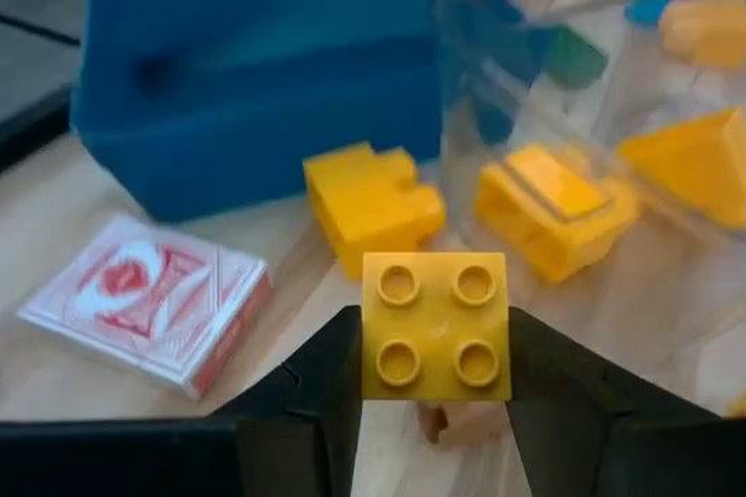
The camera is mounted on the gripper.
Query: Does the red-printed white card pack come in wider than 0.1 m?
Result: No.
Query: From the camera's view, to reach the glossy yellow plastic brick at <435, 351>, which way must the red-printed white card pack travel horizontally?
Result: Right.
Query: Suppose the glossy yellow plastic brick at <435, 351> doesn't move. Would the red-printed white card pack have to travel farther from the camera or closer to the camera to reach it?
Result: Closer.
